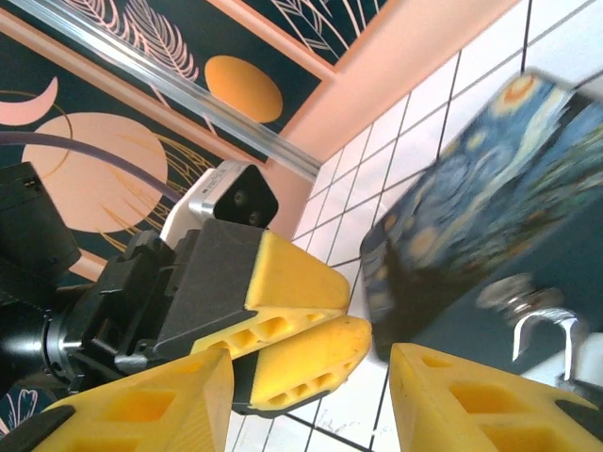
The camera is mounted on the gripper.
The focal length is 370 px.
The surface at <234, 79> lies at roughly 763 millimeters from the camera.
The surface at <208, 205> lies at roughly 198 millimeters from the camera.
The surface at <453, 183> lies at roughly 240 millimeters from the camera.
